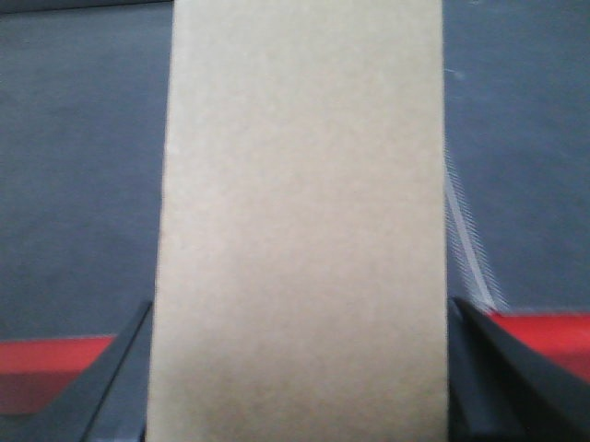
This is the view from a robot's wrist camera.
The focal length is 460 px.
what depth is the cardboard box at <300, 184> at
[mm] The camera is 80 mm from the cardboard box at <300, 184>.
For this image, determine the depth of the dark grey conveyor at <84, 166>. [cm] Roughly 62.7 cm from the viewpoint.
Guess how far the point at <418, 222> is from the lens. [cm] Close to 7.9 cm.
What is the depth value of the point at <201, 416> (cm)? 7.5 cm.
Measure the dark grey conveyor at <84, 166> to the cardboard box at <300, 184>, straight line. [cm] Approximately 62.0 cm.
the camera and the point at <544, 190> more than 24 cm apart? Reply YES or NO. YES
